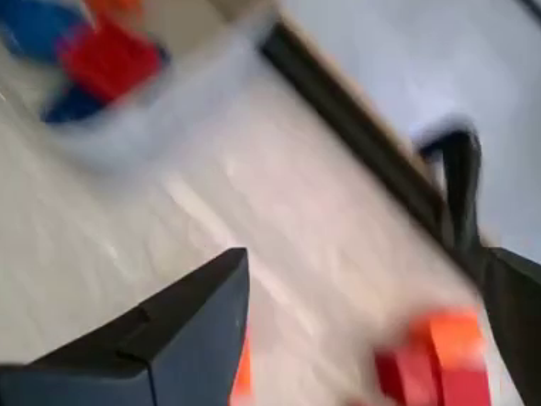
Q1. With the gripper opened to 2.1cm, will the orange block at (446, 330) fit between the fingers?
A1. No.

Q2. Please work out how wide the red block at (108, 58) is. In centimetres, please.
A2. 4cm.

